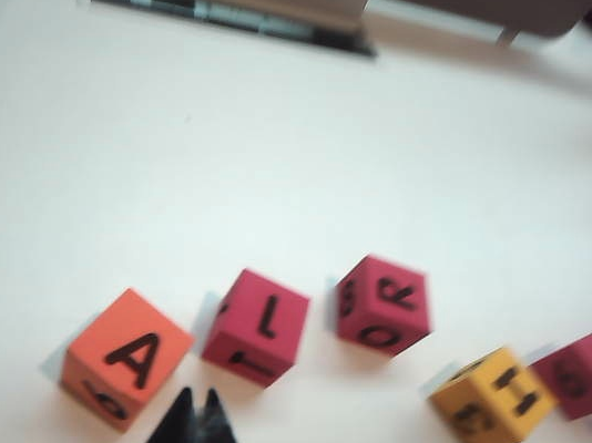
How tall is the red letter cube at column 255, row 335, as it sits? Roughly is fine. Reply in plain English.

I'd say 5 centimeters.

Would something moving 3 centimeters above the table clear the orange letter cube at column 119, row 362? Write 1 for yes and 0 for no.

0

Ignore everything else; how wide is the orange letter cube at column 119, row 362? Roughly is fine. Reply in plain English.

Around 5 centimeters across.

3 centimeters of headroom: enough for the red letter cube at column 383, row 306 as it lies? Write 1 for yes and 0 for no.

0

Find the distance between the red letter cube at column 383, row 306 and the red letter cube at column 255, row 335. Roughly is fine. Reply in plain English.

Somewhere around 10 centimeters.

